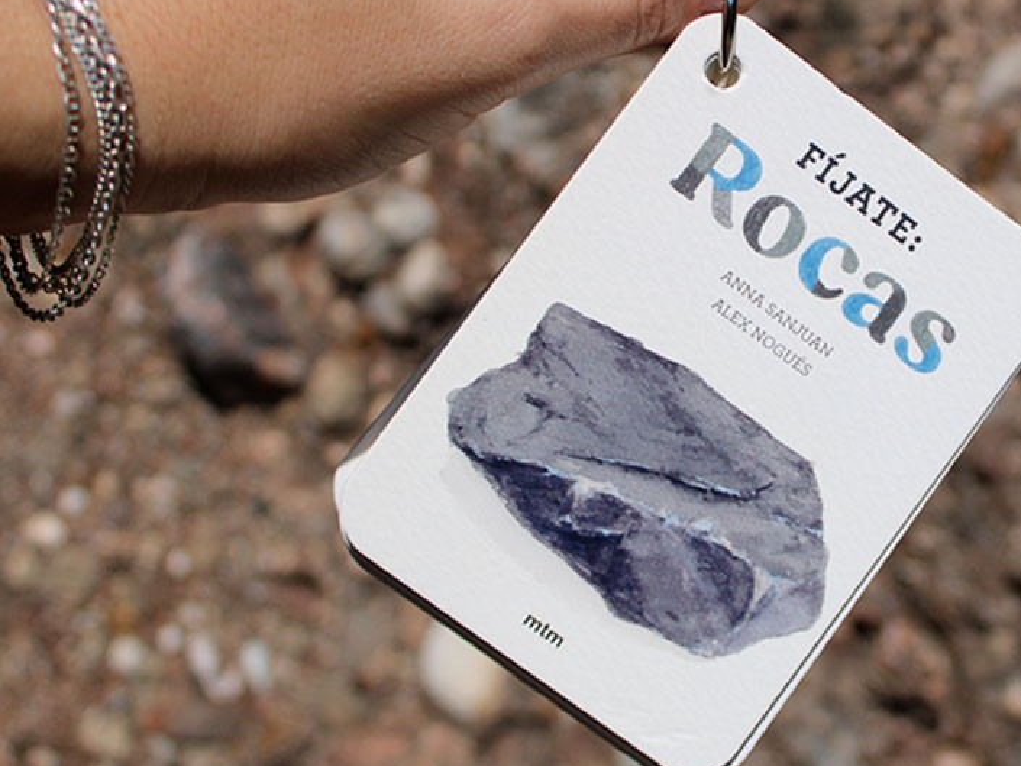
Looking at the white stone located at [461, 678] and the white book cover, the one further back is the white stone.
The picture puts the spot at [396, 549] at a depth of 0.38 m.
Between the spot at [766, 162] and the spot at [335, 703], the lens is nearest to the spot at [766, 162].
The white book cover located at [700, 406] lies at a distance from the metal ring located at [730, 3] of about 0.09 m.
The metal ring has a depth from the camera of 0.39 m.
